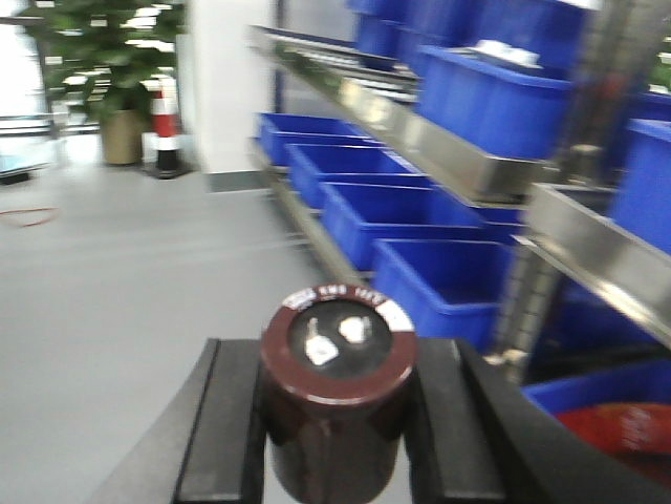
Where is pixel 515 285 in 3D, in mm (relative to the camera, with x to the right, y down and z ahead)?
(360, 100, 1049)

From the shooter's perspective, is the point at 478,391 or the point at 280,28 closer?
the point at 478,391

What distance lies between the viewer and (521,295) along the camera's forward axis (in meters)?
1.058

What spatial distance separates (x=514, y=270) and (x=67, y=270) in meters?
1.734

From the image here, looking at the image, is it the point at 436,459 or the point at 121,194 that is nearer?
the point at 436,459

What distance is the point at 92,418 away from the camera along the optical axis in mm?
1446

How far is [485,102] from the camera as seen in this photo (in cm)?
101.4

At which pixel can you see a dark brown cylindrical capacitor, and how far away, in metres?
(336,358), 0.105 metres

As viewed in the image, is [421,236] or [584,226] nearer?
[584,226]

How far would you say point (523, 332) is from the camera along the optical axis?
3.560 ft

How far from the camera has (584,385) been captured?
1037mm

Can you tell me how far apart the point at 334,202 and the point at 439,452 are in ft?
5.146

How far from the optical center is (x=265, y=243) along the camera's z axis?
234.2cm

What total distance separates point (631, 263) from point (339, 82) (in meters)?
0.963

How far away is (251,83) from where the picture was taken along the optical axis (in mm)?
2567

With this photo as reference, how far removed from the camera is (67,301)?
1888mm

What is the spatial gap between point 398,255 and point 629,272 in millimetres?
756

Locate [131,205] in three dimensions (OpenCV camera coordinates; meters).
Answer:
(-1.007, -0.147, 2.580)
